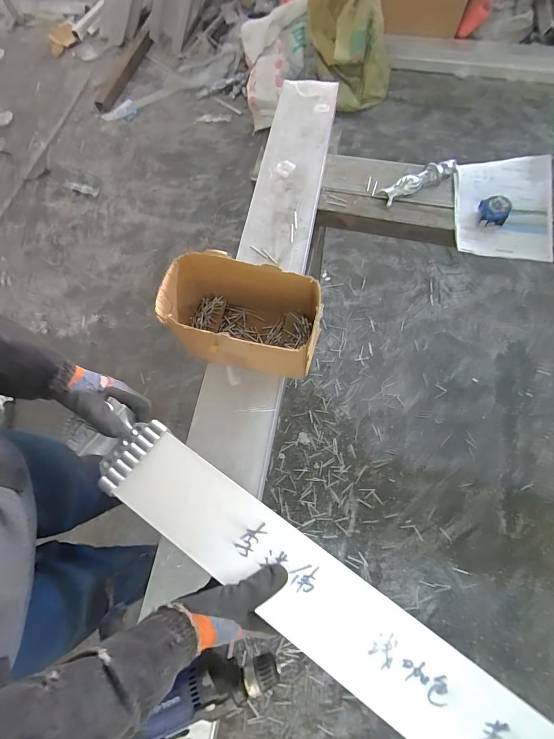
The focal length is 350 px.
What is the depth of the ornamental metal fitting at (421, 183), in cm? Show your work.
Opposite edges: (382, 198), (456, 161)
Actual size ≈ 20.2 cm
Size in the image = √((456 - 382)² + (198 - 161)²) = 83 px
Distance from the camera = focal length × actual size / size in the image = 350 × 20.2 / 83 = 85.2 cm
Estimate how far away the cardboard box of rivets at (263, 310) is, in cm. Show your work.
Opposite edges: (157, 291), (317, 337)
Actual size ≈ 29.5 cm
Size in the image = √((317 - 157)² + (337 - 291)²) = 166 px
Distance from the camera = focal length × actual size / size in the image = 350 × 29.5 / 166 = 62.2 cm
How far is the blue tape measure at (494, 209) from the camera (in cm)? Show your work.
Opposite edges: (477, 209), (511, 209)
Actual size ≈ 7.9 cm
Size in the image = 511 - 477 = 34 px
Distance from the camera = focal length × actual size / size in the image = 350 × 7.9 / 34 = 81.3 cm
